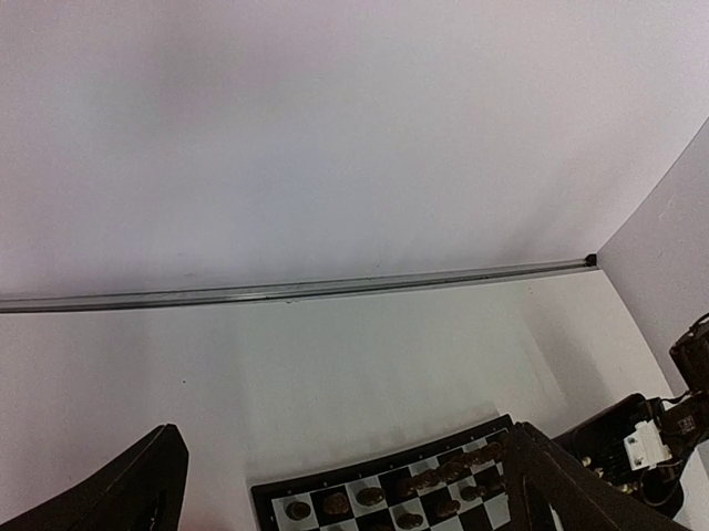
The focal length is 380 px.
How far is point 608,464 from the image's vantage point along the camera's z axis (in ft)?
0.905

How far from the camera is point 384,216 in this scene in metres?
0.403

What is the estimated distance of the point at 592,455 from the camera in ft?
1.190

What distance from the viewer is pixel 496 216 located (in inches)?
18.32

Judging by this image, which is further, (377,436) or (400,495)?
(377,436)

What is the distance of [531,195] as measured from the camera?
0.449m

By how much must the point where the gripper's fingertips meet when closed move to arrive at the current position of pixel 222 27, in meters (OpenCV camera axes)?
(-0.080, -0.206, 0.114)

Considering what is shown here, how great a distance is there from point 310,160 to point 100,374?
284 mm

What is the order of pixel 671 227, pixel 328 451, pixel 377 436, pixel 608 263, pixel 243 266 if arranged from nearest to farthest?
pixel 328 451, pixel 377 436, pixel 243 266, pixel 671 227, pixel 608 263

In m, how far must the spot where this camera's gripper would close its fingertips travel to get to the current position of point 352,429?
0.267

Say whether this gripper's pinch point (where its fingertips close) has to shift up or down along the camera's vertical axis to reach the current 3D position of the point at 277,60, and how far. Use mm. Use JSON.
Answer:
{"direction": "up", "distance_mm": 194}

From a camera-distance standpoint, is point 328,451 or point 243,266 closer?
point 328,451

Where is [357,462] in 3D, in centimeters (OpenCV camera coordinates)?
(1.2, 18.9, 31.6)

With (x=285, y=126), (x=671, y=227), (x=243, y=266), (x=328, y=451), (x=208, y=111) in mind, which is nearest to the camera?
(x=208, y=111)

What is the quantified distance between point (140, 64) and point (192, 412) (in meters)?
0.290

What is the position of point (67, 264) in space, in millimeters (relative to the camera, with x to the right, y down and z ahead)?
(-286, 6, 317)

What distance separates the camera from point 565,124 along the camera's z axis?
36.2cm

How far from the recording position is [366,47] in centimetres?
24.8

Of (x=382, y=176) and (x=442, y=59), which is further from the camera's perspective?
(x=382, y=176)

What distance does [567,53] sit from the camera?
28.6 cm

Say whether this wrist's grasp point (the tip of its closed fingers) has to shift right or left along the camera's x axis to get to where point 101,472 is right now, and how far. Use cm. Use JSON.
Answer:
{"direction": "left", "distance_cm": 5.4}

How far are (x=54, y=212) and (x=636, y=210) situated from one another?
2.948ft

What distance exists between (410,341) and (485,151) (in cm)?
22.7

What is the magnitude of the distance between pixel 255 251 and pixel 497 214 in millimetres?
307

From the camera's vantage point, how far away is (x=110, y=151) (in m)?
0.248

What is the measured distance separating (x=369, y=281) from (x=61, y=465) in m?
0.406

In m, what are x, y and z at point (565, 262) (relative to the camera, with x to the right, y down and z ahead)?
(0.430, 0.006, 0.646)
